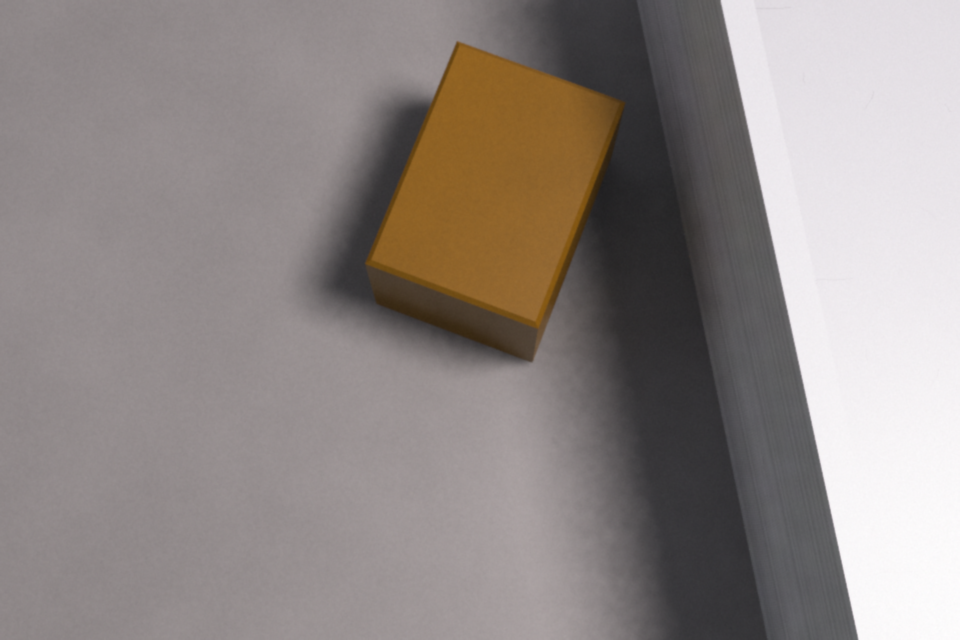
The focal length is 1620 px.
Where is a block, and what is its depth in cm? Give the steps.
Location: (493, 201)
Edge pixels: (442, 328), (541, 72)
Size in the image = √((541 - 442)² + (328 - 72)²) = 274 px
Actual size ≈ 5.3 cm
Distance = focal length × actual size / size in the image = 1620 × 5.3 / 274 = 31.3 cm
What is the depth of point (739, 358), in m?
0.290
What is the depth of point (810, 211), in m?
0.323
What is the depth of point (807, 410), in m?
0.243
